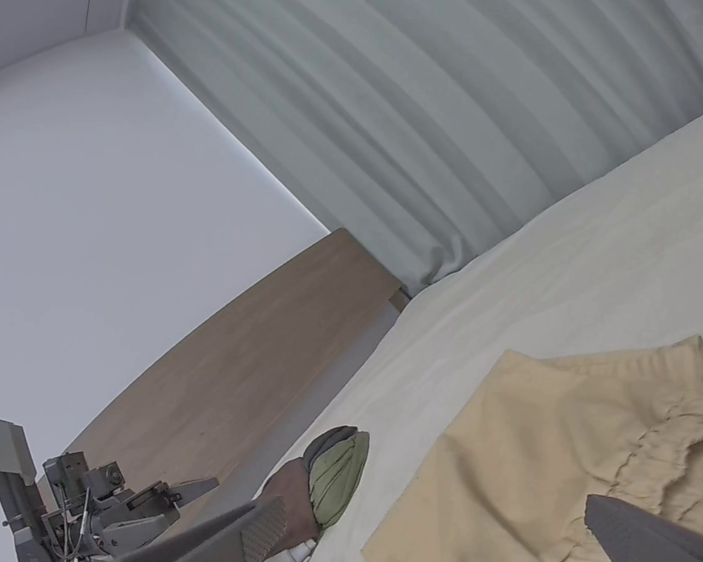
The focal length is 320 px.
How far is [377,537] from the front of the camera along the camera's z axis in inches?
8.52

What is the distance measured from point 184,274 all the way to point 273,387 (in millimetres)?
532

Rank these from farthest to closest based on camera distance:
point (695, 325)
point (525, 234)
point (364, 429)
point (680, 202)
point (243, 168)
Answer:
point (243, 168) → point (525, 234) → point (364, 429) → point (680, 202) → point (695, 325)

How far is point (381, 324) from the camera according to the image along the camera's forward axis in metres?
1.349

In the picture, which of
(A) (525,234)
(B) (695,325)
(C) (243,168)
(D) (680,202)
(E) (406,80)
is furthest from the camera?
(C) (243,168)

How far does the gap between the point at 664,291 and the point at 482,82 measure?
0.909 meters

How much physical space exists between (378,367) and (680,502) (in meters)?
0.840

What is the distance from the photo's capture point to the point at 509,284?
61.4 cm

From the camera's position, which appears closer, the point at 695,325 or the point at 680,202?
the point at 695,325

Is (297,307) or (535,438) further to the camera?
(297,307)

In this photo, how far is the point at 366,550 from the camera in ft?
0.694

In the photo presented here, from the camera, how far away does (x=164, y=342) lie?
1.029 metres

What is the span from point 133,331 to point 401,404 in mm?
941

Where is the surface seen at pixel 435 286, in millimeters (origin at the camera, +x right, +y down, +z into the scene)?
(331, 18, 1269)

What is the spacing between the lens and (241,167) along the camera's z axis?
1529 mm

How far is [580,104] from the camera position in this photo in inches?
28.64

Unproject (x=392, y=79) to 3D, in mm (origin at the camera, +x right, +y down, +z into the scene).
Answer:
(106, -677, 1020)

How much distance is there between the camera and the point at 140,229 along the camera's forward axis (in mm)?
1188

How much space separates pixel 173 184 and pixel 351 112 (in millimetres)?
778

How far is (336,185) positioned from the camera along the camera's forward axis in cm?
138.4

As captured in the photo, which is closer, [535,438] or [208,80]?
[535,438]

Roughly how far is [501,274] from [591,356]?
1.668 feet

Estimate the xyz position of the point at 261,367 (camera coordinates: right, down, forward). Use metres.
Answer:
(-0.301, 0.273, 1.055)
